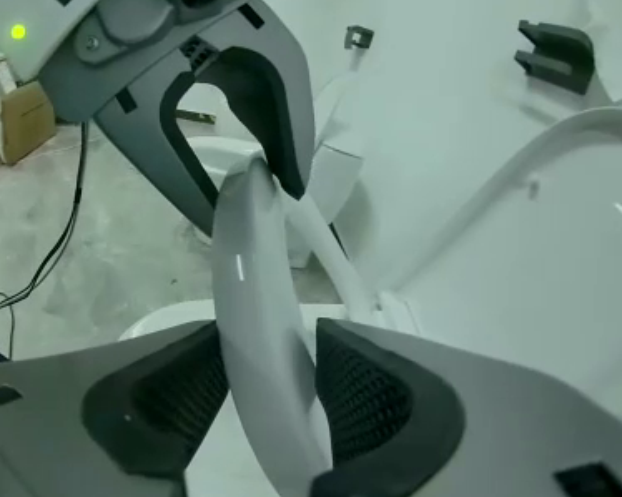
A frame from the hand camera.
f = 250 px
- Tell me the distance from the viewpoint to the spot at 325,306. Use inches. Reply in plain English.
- Measured from the camera, the spot at 325,306 is 18.8 in away.
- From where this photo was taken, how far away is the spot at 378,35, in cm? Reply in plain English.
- Looking through the camera, the spot at 378,35 is about 98.0 cm away.
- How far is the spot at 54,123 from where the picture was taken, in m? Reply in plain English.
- The spot at 54,123 is at a depth of 1.041 m.
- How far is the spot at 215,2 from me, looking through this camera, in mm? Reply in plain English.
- The spot at 215,2 is at a depth of 66 mm.
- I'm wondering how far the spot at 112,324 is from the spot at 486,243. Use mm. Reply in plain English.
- In the real scene, the spot at 486,243 and the spot at 112,324 are separated by 1009 mm, point to point.
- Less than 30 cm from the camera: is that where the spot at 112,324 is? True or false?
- false
